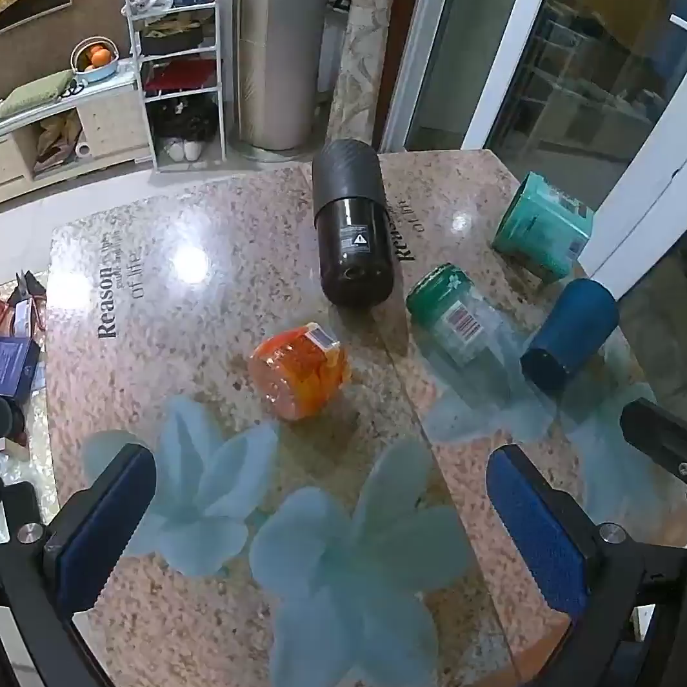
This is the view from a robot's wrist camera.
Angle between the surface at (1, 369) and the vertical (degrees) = 89°
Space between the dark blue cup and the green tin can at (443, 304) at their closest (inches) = 2.2 inches
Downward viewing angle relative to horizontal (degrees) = 62°
